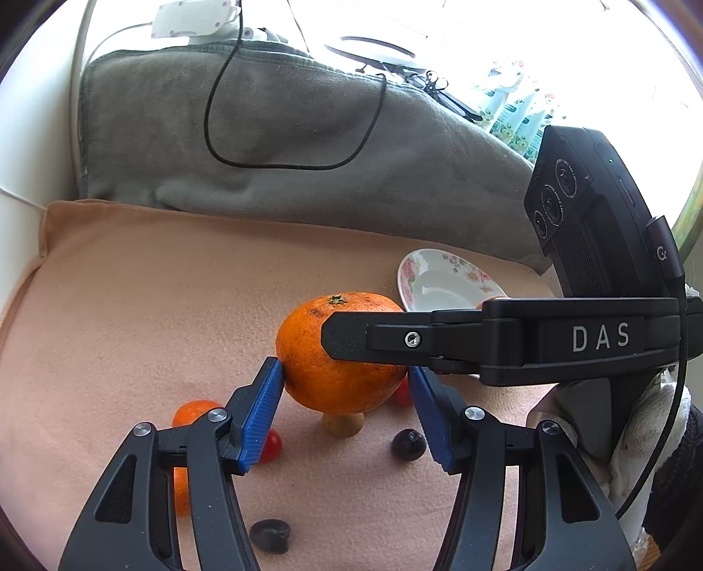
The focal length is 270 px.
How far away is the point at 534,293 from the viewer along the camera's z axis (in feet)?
1.359

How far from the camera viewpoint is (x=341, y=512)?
0.422 ft

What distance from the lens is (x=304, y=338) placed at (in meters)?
0.116

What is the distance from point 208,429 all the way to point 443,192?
320 mm

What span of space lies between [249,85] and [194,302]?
196mm

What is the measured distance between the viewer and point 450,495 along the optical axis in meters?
0.149

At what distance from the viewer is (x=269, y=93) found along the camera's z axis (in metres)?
0.183

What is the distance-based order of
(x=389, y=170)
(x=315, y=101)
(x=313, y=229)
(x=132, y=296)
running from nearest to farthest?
1. (x=132, y=296)
2. (x=315, y=101)
3. (x=389, y=170)
4. (x=313, y=229)

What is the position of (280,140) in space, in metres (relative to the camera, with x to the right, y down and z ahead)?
(-0.063, -0.145, 0.225)

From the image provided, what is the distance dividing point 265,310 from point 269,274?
0.141ft

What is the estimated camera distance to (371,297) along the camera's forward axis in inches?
5.10

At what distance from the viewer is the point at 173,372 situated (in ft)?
0.516

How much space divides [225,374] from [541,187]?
0.758 ft

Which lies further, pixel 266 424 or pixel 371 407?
pixel 371 407

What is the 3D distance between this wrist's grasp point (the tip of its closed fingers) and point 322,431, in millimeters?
75

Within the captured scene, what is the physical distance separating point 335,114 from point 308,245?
0.144 meters

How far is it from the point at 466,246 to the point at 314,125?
29.1 centimetres

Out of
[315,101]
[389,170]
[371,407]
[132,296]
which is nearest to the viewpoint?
[371,407]

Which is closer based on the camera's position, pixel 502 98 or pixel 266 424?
pixel 266 424

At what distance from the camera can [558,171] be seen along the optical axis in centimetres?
8.7

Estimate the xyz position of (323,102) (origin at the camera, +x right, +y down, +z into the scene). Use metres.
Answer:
(-0.022, -0.176, 0.205)

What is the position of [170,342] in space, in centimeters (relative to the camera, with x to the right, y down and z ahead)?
(-13.4, 3.8, 17.1)

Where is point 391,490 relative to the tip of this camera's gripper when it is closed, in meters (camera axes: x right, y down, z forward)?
(0.031, 0.102, 0.016)

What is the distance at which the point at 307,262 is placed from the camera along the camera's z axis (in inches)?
10.92

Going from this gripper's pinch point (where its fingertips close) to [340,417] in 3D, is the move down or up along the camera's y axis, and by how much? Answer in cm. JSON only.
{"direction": "down", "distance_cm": 4.7}

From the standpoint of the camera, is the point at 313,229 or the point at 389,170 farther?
the point at 313,229

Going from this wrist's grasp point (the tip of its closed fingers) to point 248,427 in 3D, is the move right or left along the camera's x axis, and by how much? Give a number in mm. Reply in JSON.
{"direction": "left", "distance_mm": 30}
